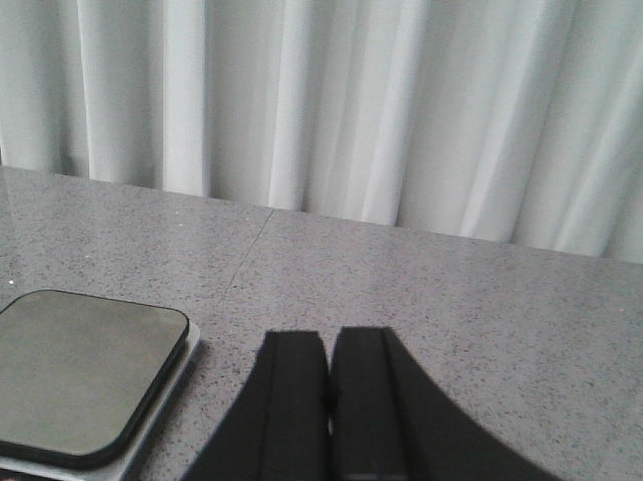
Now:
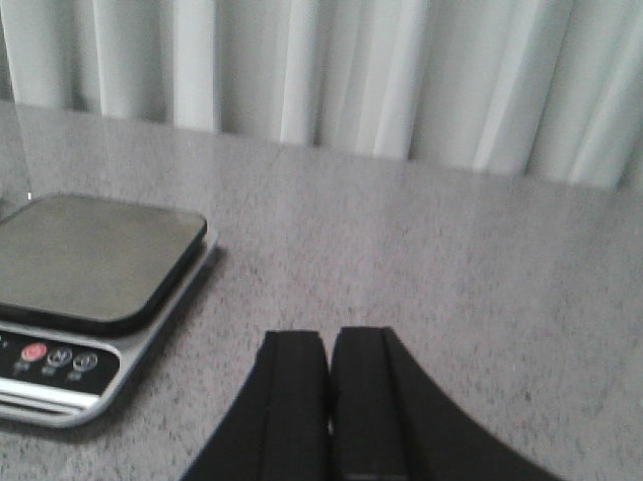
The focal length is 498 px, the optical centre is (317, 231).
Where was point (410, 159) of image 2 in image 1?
[397, 226]
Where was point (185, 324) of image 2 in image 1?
[163, 441]
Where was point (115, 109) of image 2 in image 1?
[103, 173]
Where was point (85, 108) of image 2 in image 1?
[73, 169]
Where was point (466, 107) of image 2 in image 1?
[452, 177]
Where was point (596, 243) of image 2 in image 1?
[582, 328]
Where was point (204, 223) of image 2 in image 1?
[186, 322]
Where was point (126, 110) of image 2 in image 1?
[114, 174]
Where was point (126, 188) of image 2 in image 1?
[110, 268]
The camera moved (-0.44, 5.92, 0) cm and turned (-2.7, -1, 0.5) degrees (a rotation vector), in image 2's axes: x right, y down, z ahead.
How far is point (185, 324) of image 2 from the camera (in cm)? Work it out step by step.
Same point in image 1: (163, 441)
Lens distortion: small
With the camera's turn undone = (163, 441) rotated by (2.7, 1, -0.5) degrees = (177, 414)
Disparity in y = 414 - 324 = 90 px
Pixels from centre = 414 - 231 = 183 px
Depth = (focal length * move down - pixels from centre * move ahead) / disparity = (498 * 5.92 - 183 * 0) / 90 = (2948.16 - 0) / 90 = 2948.16 / 90 = 32.8 cm
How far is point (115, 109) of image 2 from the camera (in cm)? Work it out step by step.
Same point in image 1: (103, 173)
Lens distortion: small
With the camera's turn undone = (103, 173) rotated by (2.7, 1, -0.5) degrees = (111, 151)
Disparity in y = 151 - 109 = 42 px
Pixels from centre = 151 - 231 = -80 px
Depth = (focal length * move down - pixels from centre * move ahead) / disparity = (498 * 5.92 - (-80) * 0) / 42 = (2948.16 - 0) / 42 = 2948.16 / 42 = 70.2 cm
